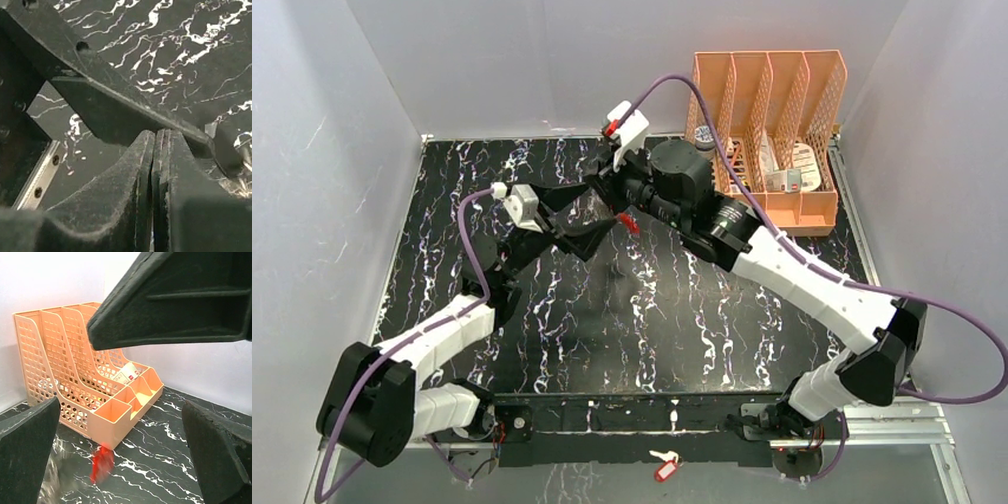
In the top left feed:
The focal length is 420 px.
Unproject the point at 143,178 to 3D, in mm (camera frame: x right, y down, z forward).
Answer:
(4, 13, 105)

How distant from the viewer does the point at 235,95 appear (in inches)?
22.38

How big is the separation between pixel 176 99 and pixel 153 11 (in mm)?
166

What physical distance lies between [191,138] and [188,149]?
0.086 metres

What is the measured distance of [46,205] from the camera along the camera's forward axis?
1.745ft

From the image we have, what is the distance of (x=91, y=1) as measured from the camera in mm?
678

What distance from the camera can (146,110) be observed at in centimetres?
20.4

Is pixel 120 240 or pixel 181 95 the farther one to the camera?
pixel 181 95

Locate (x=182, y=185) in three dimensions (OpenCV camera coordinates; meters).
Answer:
(0.012, 0.013, 0.091)

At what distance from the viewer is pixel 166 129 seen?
20.6 cm

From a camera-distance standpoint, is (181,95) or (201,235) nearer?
(201,235)

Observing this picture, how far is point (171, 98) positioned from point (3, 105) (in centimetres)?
39.6

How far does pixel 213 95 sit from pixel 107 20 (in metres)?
0.209

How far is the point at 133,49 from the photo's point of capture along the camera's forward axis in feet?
2.046

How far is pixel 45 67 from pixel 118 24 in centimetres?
46.2

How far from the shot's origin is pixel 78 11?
67.1 centimetres

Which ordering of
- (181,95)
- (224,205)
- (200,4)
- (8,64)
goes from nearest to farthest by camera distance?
(224,205) < (8,64) < (181,95) < (200,4)

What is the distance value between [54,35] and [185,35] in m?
0.456

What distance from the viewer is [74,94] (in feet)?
0.701

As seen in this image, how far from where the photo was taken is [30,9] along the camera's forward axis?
0.193 m

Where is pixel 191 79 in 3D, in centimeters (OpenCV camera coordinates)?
(9.3, -6.5, 58.7)

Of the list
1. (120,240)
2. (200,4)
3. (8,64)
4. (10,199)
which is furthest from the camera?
(200,4)
